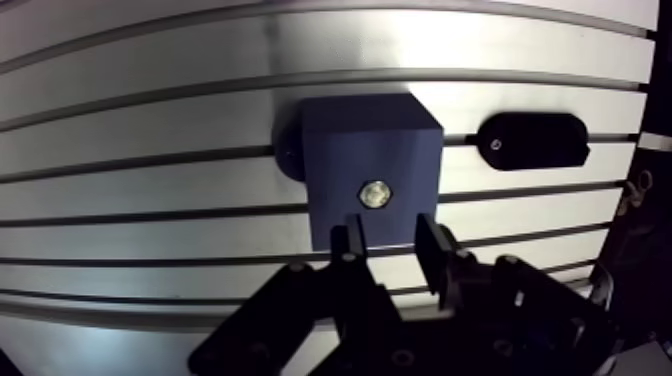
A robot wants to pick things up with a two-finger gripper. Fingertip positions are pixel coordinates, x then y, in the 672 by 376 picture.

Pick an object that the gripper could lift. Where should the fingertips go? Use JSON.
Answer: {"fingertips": [[528, 182], [535, 93]]}

